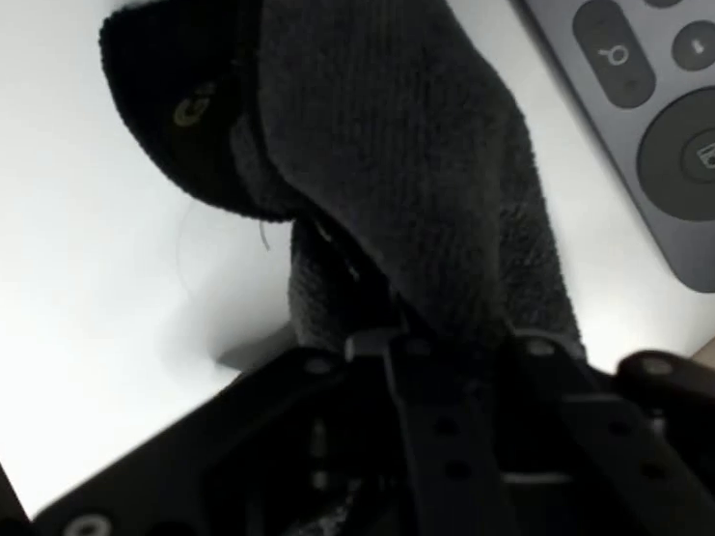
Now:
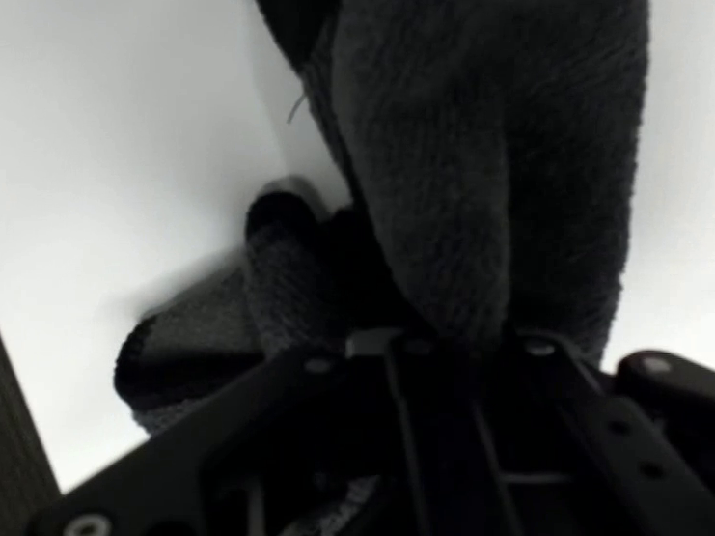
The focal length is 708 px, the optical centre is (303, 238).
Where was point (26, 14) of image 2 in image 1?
out of view
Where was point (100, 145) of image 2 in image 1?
out of view
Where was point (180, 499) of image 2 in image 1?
on the gripper
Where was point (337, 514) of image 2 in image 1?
on the gripper
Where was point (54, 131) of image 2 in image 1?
out of view
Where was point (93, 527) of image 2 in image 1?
on the gripper
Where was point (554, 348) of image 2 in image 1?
on the gripper
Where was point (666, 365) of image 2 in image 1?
on the gripper
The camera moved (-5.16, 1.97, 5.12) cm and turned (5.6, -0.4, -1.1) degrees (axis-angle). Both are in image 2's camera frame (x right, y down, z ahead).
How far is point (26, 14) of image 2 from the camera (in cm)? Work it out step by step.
Match in image 1: out of view, so can't triangulate
Depth ≈ 17.3 cm
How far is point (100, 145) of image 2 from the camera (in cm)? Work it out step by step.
Match in image 1: out of view, so can't triangulate
Depth ≈ 18.0 cm
